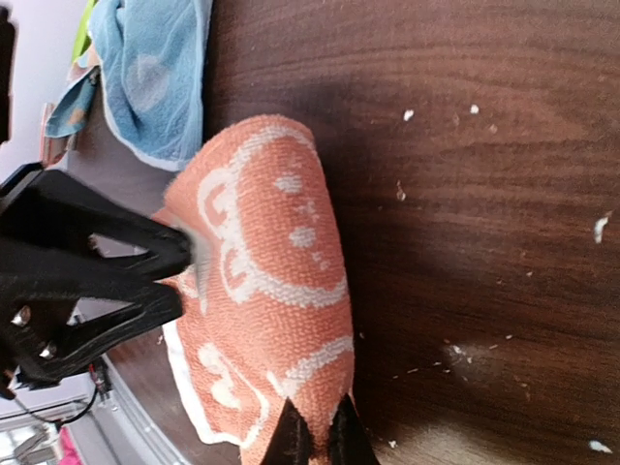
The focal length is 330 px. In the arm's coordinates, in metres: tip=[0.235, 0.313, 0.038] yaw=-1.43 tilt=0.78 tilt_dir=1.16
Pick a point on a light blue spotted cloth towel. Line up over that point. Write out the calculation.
Light blue spotted cloth towel: at (149, 43)
Going straight down, the gripper lands at: (367, 375)
Error right in the image ≈ -0.151 m
Error up in the image ≈ 0.185 m
Image right, in the arm's axes = (cos(yaw), sin(yaw)) = (cos(-1.43), sin(-1.43)) = (0.140, -0.990)
Image up, in the arm's axes = (-sin(yaw), cos(yaw)) = (0.990, 0.140)
Move = error right · image right + error up · image up = -0.151 · (0.140, -0.990) + 0.185 · (0.990, 0.140) = (0.162, 0.175) m
Target = tip + move = (0.235, 0.313) + (0.162, 0.175) = (0.397, 0.488) m
Length of the move = √(0.162² + 0.175²) = 0.238 m
Lined up already (within 0.02 m)? 0.238 ≥ 0.02, so no
